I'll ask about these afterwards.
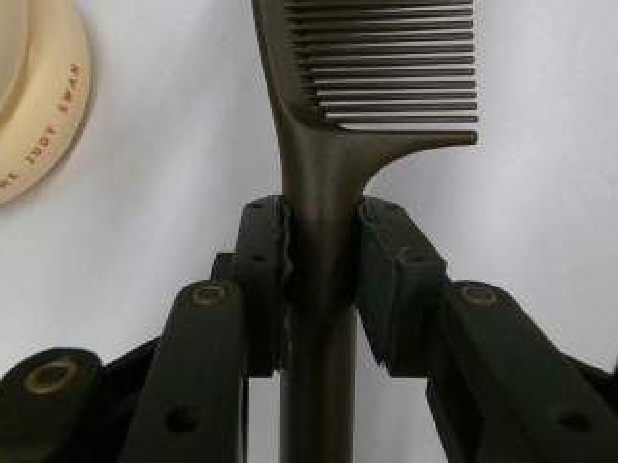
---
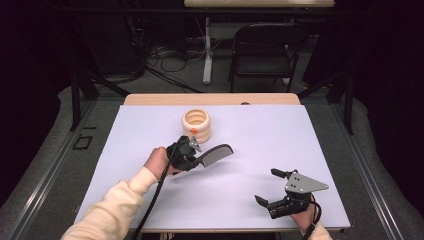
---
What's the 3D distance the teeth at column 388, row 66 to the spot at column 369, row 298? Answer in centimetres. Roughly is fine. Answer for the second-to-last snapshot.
5 cm
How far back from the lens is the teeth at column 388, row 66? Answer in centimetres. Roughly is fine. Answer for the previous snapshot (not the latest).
9 cm
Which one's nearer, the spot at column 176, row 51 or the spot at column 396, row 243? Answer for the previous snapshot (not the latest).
The spot at column 396, row 243
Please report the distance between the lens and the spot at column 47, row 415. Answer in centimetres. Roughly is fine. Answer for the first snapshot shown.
5 cm
